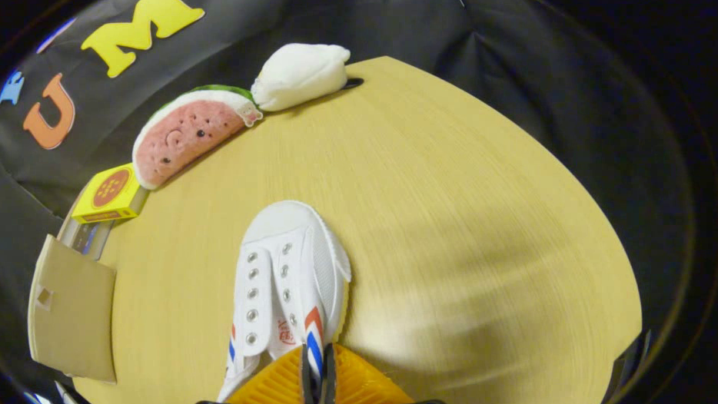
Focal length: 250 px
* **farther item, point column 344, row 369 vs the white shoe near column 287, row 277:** the white shoe near column 287, row 277
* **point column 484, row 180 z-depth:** 202 mm
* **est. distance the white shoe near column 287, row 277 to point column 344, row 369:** 75 mm
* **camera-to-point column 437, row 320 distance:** 132 mm
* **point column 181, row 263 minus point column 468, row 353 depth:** 129 mm
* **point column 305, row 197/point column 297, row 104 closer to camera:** point column 305, row 197
